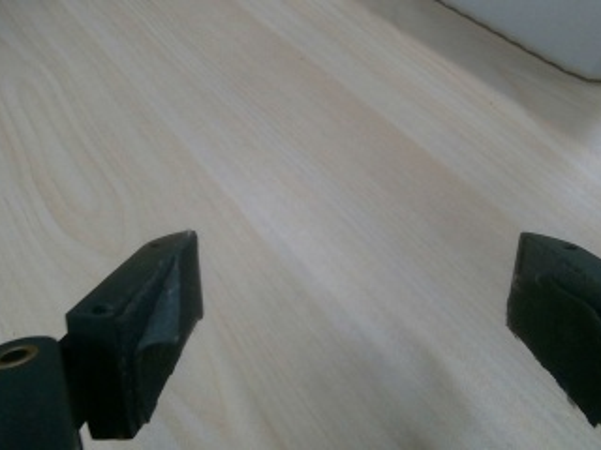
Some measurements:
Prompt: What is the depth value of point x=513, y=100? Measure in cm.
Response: Roughly 19.1 centimeters

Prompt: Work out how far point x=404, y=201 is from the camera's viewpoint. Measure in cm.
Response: Roughly 16.6 centimeters

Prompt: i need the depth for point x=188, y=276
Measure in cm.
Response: Roughly 9.2 centimeters

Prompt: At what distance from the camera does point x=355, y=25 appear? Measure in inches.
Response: Roughly 8.9 inches

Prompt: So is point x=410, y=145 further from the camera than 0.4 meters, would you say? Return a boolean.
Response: False

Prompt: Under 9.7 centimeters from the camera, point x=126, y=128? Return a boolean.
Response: False

